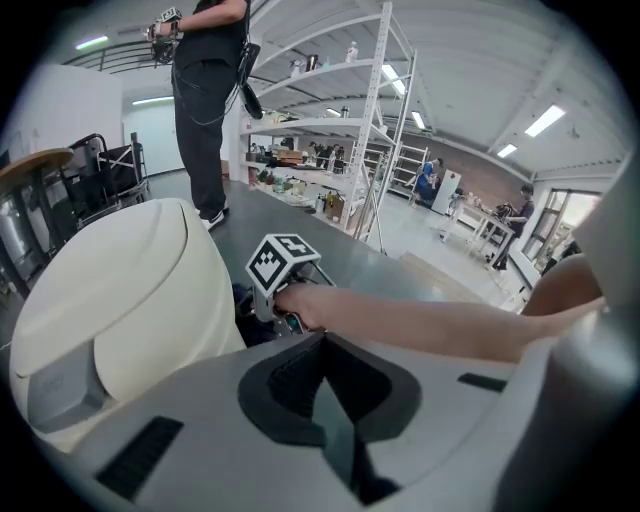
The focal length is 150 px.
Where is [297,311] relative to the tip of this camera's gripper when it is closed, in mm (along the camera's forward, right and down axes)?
(100, -44, 24)

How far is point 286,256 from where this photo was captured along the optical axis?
0.615 feet

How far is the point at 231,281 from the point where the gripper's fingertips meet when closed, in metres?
0.59

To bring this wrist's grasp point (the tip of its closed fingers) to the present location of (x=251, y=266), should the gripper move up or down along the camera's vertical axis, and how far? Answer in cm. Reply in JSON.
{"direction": "up", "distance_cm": 4.1}

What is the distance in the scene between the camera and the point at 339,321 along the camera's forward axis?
18.0 centimetres

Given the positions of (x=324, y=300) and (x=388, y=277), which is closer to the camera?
(x=324, y=300)

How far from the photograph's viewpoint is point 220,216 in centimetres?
87.3

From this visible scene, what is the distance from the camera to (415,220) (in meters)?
2.99

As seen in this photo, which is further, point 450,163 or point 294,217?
point 450,163

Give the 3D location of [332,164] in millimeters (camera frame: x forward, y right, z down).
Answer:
(1415, 105, -971)

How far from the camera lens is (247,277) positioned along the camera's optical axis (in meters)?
0.59

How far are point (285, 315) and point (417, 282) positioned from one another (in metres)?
0.74

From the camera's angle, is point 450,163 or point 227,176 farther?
point 450,163

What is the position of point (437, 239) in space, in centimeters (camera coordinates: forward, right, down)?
(236.3, 210.3, -34.2)

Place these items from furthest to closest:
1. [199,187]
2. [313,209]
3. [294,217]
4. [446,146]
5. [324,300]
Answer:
[446,146], [313,209], [294,217], [199,187], [324,300]

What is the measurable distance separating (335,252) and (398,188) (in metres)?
5.68

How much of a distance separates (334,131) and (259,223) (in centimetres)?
102.9

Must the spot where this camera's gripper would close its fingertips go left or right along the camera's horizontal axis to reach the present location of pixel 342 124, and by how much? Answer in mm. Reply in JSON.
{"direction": "right", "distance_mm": 119}

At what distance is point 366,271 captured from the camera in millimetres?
723

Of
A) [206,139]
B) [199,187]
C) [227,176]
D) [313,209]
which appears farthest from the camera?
[227,176]

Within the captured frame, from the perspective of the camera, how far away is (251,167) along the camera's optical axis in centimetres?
208.1

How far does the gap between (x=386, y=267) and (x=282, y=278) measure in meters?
0.70

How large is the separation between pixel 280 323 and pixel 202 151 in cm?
91.2

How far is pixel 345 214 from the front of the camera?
1.02 m

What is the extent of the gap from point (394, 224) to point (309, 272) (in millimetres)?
2701

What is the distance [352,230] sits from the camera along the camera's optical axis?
1323 millimetres

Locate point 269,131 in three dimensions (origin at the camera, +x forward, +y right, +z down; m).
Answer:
(1.363, -0.598, -1.438)
